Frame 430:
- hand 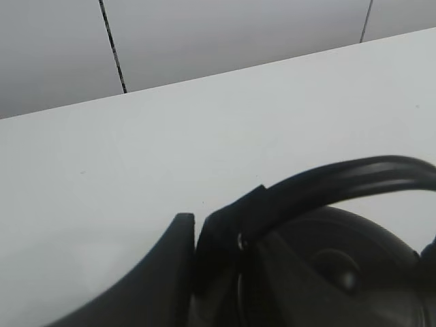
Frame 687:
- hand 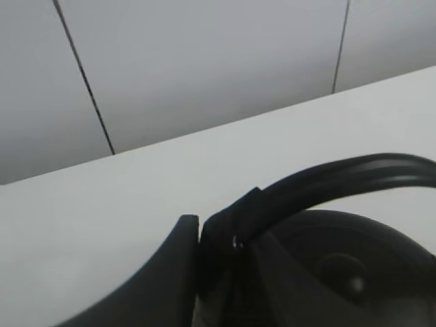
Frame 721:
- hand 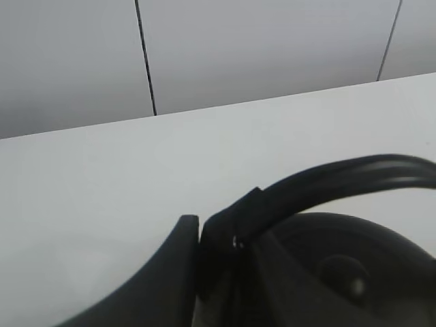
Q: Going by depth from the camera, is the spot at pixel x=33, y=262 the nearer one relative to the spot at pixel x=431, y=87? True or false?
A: True
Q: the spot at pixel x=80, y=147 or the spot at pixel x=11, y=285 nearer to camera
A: The nearer one is the spot at pixel x=11, y=285.
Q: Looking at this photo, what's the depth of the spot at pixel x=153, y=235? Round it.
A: Looks like 0.31 meters.
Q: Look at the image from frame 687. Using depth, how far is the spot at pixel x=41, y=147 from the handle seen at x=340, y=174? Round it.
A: Approximately 0.47 meters.
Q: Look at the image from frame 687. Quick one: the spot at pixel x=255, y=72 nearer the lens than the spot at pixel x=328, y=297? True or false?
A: False
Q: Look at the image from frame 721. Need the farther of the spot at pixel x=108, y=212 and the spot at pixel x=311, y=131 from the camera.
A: That's the spot at pixel x=311, y=131.
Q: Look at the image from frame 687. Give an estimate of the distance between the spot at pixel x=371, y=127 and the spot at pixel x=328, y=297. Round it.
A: About 0.44 meters apart.
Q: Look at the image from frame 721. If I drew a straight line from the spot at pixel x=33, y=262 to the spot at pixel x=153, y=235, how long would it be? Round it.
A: Around 0.11 meters, point to point.
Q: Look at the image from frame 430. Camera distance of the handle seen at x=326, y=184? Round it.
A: Roughly 0.09 meters.
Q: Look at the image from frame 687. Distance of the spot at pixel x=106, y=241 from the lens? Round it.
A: It's 0.36 meters away.
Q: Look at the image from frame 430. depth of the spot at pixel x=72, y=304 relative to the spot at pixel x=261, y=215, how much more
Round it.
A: by 0.14 meters
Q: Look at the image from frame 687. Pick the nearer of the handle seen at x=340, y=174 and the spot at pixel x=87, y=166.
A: Closer: the handle seen at x=340, y=174
